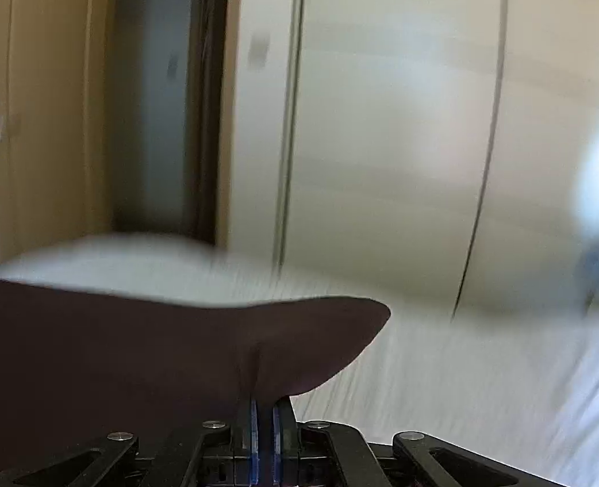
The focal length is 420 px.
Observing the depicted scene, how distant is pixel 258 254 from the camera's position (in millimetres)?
2053

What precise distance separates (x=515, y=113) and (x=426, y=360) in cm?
125.9

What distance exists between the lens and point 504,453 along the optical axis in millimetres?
563

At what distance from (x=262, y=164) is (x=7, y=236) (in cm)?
123.6

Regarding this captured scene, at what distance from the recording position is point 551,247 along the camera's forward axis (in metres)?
1.65

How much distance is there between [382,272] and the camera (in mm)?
1902

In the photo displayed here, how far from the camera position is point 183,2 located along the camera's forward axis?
1.95 m

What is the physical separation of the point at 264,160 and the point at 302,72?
1.408 feet

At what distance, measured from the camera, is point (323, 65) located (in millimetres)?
1709

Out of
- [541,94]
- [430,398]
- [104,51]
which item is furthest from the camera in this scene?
[104,51]

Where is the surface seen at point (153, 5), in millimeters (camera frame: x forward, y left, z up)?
(1987, 729, 1311)

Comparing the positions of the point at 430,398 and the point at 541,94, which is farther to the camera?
the point at 541,94

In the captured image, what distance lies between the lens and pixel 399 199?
1802 mm

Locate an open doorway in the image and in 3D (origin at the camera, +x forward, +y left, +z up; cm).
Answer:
(162, 94), at (216.9, 71.3, 82.7)

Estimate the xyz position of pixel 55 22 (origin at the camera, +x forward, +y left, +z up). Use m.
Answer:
(1.692, 1.142, 1.146)

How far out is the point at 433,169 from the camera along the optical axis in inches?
67.84

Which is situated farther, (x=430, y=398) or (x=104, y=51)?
(x=104, y=51)

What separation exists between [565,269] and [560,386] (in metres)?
1.15
